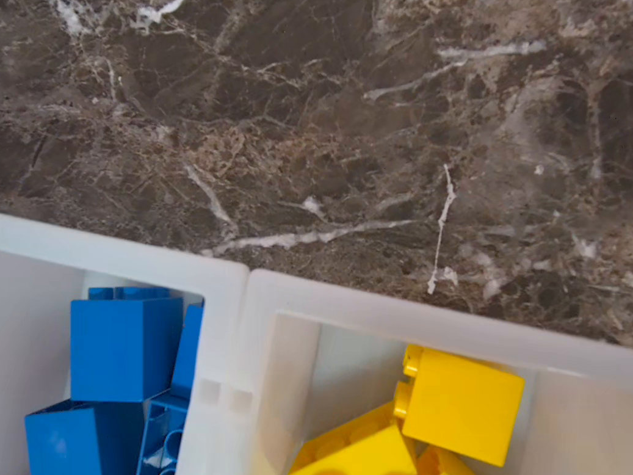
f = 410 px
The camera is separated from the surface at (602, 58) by 17 cm.
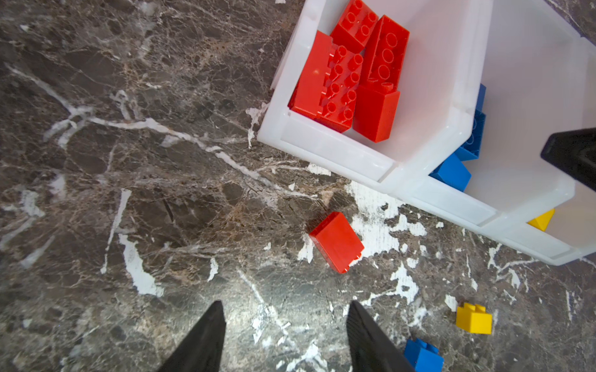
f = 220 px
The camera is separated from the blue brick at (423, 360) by 21 cm.
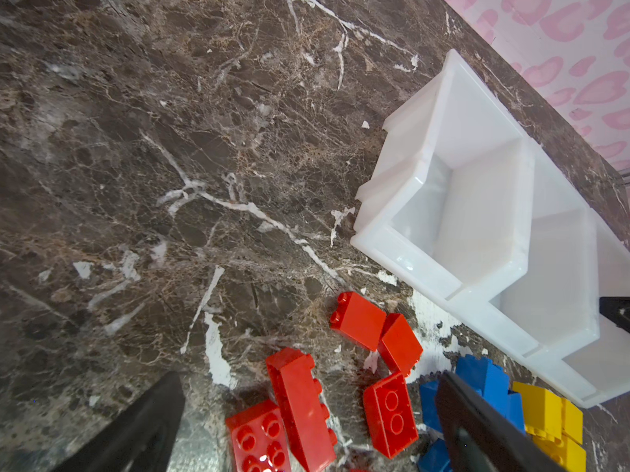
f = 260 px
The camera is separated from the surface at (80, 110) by 16 cm.
